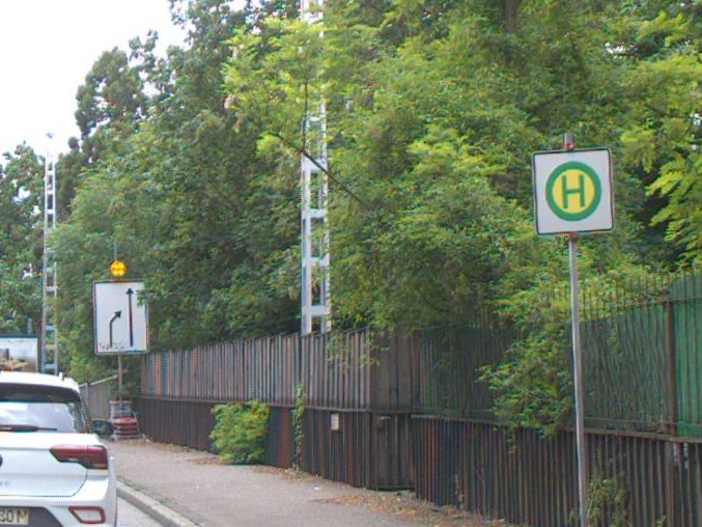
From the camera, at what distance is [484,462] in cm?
1650

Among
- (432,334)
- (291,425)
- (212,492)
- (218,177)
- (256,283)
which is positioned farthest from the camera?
(218,177)

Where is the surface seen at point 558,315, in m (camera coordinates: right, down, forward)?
(1.72, 0.43, 14.37)

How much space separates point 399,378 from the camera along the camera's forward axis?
21.0m

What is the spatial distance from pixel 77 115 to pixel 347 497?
56951 mm

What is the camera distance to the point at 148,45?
35.2 metres

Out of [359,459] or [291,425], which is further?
[291,425]

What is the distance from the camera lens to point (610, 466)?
42.4ft

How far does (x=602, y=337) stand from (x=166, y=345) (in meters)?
27.5

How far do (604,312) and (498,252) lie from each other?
2.53 meters

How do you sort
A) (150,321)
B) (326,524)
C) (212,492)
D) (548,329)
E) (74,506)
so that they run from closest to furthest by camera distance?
(74,506), (548,329), (326,524), (212,492), (150,321)

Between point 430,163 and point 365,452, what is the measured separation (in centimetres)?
636

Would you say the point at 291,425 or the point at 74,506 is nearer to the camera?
the point at 74,506

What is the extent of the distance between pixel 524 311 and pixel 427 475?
3.97 metres

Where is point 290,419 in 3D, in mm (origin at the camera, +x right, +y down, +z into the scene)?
(-894, 2226, 25098)

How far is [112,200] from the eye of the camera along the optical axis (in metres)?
40.0

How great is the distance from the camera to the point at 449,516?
1662cm

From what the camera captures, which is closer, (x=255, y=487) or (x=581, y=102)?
(x=581, y=102)

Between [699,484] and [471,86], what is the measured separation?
660 cm

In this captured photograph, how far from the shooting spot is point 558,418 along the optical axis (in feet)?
47.4

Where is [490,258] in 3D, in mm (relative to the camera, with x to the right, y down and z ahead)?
(1265, -30, 15682)

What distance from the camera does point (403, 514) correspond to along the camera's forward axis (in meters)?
17.0

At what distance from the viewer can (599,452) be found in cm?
1357
